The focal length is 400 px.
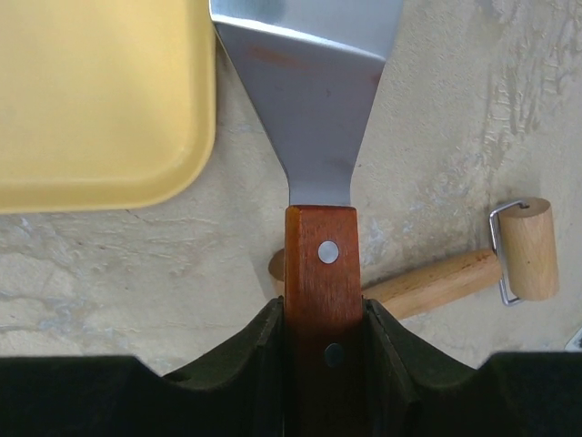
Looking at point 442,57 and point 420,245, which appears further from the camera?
point 420,245

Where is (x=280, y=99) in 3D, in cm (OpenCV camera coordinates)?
(-0.3, -3.7, 12.6)

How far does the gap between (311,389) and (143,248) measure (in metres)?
0.123

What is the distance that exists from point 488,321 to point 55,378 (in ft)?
1.096

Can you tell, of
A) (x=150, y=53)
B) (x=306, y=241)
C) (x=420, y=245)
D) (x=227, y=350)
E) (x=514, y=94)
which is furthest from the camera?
(x=420, y=245)

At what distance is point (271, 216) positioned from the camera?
203 mm

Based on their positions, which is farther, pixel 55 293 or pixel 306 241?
pixel 55 293

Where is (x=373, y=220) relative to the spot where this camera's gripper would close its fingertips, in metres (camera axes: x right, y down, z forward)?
(0.034, -0.027, 0.074)

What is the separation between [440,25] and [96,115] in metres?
0.151

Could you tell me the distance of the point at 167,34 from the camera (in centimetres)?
15.1

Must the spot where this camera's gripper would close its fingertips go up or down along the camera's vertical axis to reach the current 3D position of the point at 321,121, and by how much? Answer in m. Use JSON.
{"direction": "up", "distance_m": 0.060}

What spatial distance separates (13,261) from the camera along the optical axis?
18.2 centimetres

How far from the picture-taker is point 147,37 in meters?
0.150

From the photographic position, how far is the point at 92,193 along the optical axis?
0.557 feet

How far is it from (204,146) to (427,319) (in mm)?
205

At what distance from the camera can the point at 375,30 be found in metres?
0.124

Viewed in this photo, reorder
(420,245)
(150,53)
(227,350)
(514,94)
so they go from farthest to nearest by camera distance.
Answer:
(420,245)
(514,94)
(150,53)
(227,350)

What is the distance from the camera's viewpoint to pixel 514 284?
9.45 inches

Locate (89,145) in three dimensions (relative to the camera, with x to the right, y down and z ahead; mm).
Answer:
(-78, -29, 162)

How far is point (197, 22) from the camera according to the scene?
5.94 inches

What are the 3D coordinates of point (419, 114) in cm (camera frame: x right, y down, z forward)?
(6.5, -5.3, 19.5)

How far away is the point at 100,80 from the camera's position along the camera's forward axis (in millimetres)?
153

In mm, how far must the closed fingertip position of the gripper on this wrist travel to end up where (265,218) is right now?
68

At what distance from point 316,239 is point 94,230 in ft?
0.378

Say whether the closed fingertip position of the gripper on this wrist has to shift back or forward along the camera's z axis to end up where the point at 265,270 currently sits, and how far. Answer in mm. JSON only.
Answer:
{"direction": "forward", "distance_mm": 72}

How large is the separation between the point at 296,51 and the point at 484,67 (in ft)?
0.399

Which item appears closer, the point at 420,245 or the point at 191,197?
the point at 191,197
